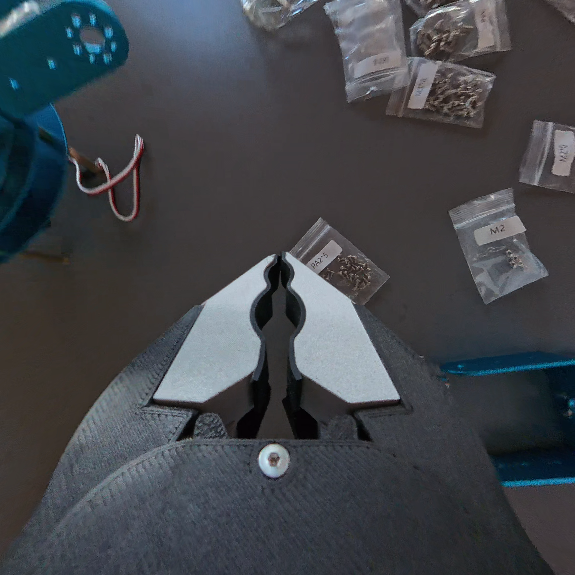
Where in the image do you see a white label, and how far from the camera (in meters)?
(325, 256), 0.174 meters

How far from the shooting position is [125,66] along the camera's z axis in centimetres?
19.8

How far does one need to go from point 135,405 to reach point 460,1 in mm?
288

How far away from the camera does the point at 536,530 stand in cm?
15.2

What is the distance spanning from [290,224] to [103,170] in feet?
0.47

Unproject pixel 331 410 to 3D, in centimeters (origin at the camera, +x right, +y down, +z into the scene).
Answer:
(1.1, 3.2, 6.8)

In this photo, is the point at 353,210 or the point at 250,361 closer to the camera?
the point at 250,361

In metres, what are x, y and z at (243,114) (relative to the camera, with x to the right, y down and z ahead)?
(-0.032, -0.126, 0.186)

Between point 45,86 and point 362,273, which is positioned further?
point 362,273

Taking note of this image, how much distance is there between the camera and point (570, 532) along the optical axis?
150mm

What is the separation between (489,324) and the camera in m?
0.16

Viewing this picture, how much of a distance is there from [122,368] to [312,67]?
0.832 ft

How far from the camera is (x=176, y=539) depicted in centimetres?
4.2

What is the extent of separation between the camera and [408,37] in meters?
0.18

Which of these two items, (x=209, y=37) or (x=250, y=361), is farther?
(x=209, y=37)

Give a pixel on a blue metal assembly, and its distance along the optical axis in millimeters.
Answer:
[46, 53], 94 millimeters

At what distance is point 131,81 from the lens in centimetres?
19.6

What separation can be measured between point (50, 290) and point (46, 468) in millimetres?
125

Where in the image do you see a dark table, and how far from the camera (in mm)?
[240,144], 185 mm

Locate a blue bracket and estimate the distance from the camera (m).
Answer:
[542, 415], 0.156 m

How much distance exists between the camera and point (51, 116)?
0.14 m
